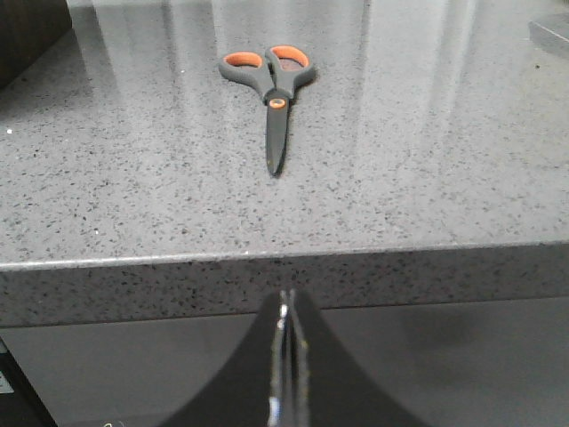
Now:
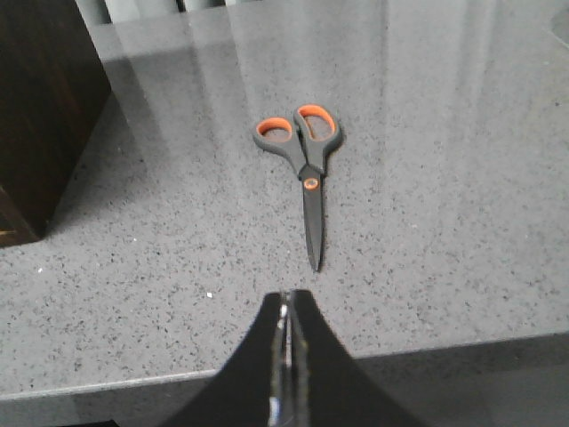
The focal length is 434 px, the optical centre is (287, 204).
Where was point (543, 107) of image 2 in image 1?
[524, 68]
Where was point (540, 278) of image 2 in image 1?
[524, 195]
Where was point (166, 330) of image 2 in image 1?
[85, 218]
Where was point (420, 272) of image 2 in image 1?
[391, 184]
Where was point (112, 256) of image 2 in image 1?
[35, 152]
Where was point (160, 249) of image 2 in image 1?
[94, 149]
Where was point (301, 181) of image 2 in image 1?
[267, 104]
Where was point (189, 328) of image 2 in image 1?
[114, 218]
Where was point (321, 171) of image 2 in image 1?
[289, 95]
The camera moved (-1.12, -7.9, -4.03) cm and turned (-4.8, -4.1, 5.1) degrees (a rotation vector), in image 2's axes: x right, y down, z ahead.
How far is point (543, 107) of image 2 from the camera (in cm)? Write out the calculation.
In image 1: (524, 68)
Lens distortion: small
With the camera's turn undone = (524, 68) rotated by (4.8, 4.1, -5.1) degrees = (559, -4)
Parallax in y = -4 − 107 = -111 px
Pixels from centre = -4 − 204 = -208 px
Depth = (focal length × move down − pixels from centre × move ahead) / parallax = (434 × (-7.9) − (-208) × (-4.03)) / (-111) = (-3428.6 − 838.24) / (-111) = -4266.84 / (-111) = 38.4 cm
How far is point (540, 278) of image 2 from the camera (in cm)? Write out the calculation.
In image 1: (524, 195)
Lens distortion: small
With the camera's turn undone = (524, 195) rotated by (4.8, 4.1, -5.1) degrees = (564, 134)
Parallax in y = 134 − 278 = -144 px
Pixels from centre = 134 − 204 = -70 px
Depth = (focal length × move down − pixels from centre × move ahead) / parallax = (434 × (-7.9) − (-70) × (-4.03)) / (-144) = (-3428.6 − 282.1) / (-144) = -3710.7 / (-144) = 25.8 cm
